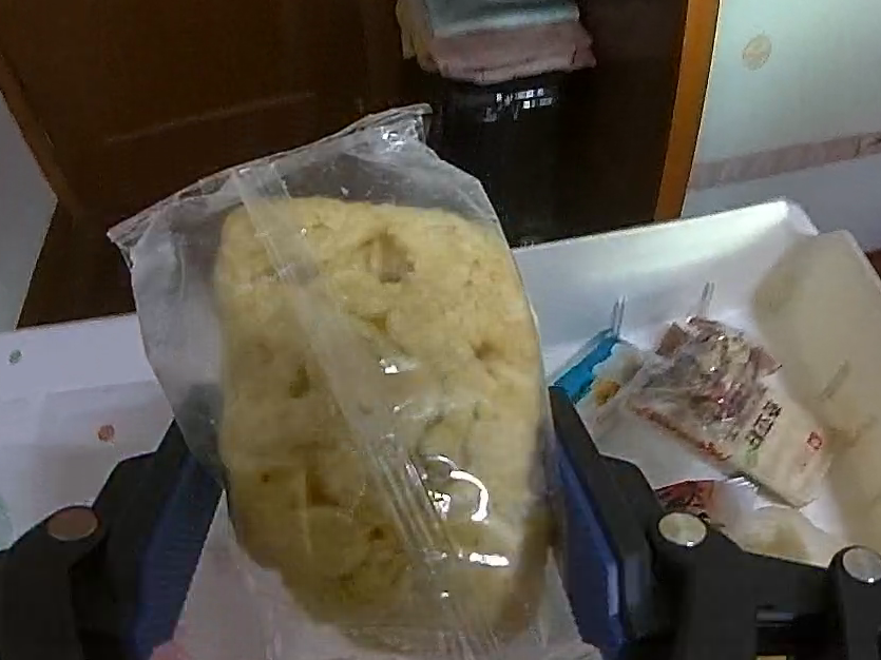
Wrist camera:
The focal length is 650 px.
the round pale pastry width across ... 5.1cm
